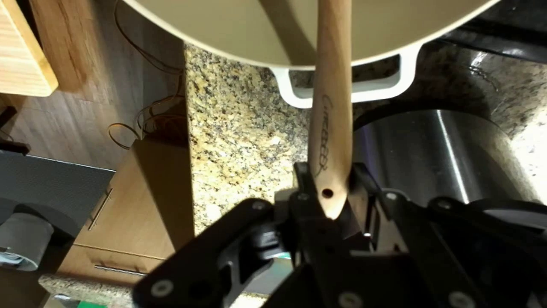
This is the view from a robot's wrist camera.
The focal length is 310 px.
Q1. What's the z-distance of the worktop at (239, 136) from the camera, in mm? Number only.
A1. 470

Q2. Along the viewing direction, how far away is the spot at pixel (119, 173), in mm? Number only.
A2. 1510

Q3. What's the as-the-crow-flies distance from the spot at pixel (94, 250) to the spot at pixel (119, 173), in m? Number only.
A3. 0.40

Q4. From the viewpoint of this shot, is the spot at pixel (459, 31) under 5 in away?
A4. no

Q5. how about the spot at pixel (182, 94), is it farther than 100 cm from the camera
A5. yes

